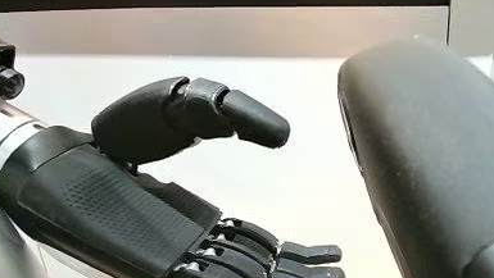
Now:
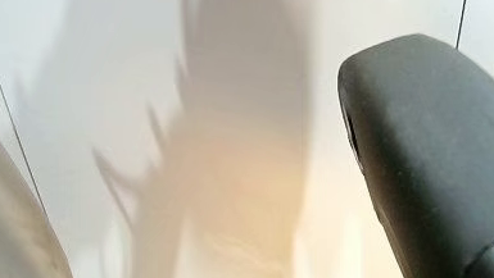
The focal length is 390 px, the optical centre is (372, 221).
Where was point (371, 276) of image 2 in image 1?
out of view
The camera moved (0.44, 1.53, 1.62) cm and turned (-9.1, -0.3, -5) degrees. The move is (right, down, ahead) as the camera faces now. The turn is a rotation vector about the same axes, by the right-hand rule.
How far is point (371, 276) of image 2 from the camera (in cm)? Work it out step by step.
Same point in image 1: out of view, so can't triangulate
Depth by eye ≈ 49.4 cm
